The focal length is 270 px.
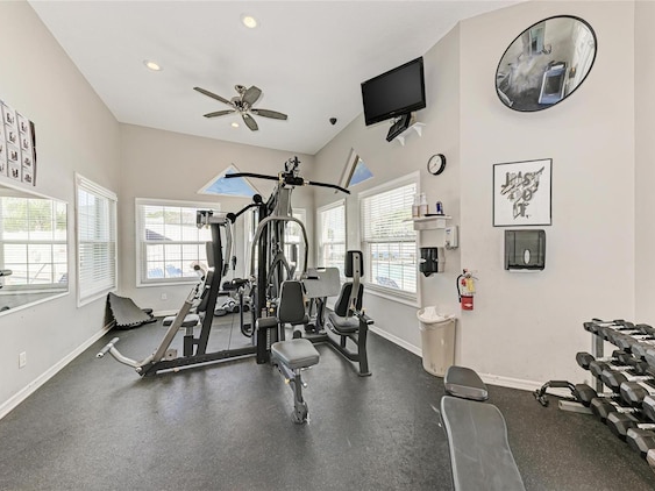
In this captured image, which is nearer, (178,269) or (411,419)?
(411,419)

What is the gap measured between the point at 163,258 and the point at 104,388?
312 centimetres

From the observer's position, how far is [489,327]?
101 inches

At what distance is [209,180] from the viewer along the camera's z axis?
5.56 metres

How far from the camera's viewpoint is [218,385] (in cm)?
263

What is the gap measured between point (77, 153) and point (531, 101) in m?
5.08

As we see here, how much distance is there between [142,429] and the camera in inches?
79.7

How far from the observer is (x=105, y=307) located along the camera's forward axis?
171 inches

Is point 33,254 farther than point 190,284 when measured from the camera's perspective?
No

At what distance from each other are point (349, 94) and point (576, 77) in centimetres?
259

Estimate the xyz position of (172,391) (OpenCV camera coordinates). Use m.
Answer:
(-1.45, 1.37, 2.55)

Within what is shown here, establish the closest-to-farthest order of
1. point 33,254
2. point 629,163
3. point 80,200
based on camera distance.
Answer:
point 629,163
point 33,254
point 80,200

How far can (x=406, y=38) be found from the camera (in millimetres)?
2861

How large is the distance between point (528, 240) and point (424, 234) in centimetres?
107

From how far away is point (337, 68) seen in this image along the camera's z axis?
3.33m

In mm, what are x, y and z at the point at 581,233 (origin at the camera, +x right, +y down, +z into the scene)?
(2148, -104, 2208)

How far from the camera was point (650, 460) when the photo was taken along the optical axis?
134 cm

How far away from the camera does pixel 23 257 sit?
247 cm

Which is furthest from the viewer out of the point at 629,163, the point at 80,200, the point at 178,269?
the point at 178,269

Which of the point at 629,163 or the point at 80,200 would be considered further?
the point at 80,200

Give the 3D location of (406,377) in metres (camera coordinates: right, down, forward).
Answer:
(0.82, 1.35, 2.72)

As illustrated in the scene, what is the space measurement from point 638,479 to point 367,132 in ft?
14.3

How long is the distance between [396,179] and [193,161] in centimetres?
413
